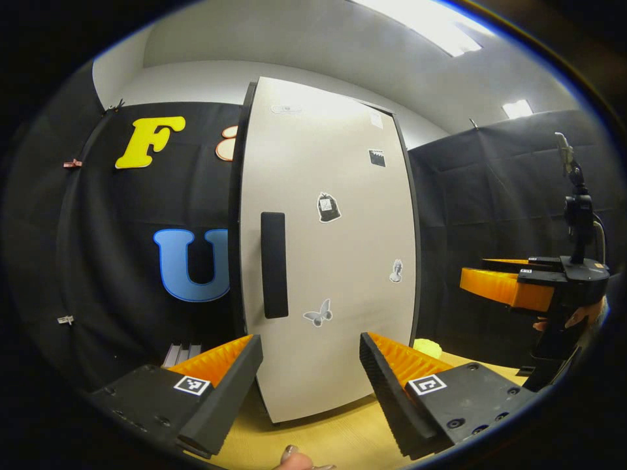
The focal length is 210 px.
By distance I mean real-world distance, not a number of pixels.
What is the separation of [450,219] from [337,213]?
1.259 metres

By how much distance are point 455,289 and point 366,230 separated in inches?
49.22

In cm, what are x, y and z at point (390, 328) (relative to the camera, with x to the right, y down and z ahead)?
(15.4, 21.0, 35.9)

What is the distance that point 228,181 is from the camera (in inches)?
30.57

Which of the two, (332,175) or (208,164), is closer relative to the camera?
(332,175)

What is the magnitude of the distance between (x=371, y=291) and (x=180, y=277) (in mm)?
659

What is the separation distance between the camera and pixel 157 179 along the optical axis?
63.6 centimetres

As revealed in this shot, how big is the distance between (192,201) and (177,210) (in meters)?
0.070

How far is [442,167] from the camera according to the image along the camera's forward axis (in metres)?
1.212

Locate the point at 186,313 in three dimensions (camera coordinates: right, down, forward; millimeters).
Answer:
(-473, 331, 626)

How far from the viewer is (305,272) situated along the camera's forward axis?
0.981 ft

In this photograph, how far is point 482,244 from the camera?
1.002 metres

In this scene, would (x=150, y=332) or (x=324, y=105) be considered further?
(x=150, y=332)

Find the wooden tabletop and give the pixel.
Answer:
(344,437)

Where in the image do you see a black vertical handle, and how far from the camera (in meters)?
(273, 265), 0.277 meters

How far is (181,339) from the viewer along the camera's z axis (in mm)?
595

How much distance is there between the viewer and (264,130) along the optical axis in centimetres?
29.6

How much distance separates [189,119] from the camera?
715 mm

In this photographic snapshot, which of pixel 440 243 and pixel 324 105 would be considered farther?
pixel 440 243
